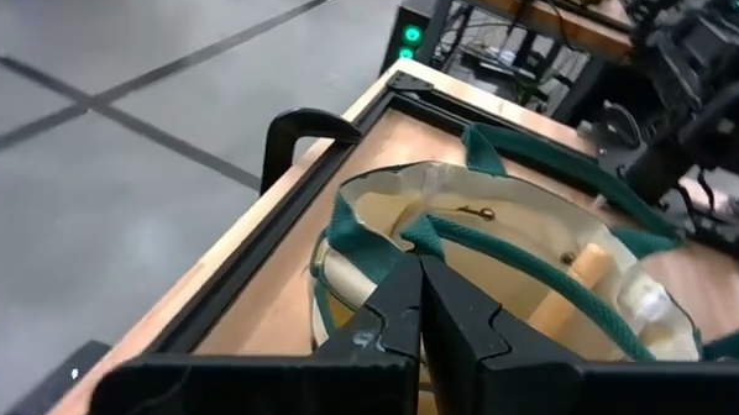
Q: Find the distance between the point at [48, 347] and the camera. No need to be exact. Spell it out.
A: One hundred three centimetres
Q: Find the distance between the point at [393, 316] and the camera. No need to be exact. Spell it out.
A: Seven centimetres
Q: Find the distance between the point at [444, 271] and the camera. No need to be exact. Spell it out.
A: Nine centimetres
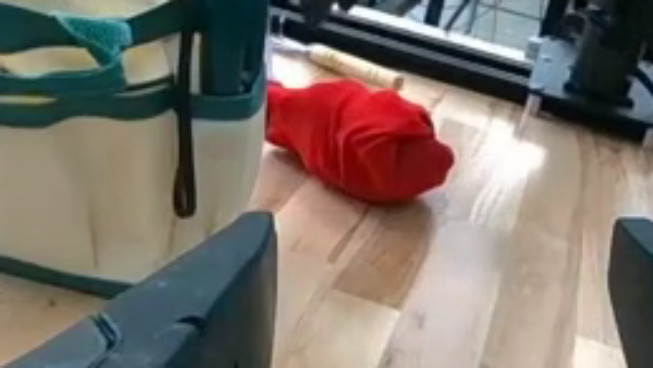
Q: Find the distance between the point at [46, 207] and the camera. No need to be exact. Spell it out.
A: Thirty-six centimetres
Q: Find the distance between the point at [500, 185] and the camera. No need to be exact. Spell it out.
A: Sixty centimetres
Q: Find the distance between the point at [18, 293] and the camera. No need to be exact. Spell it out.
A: Thirty-nine centimetres
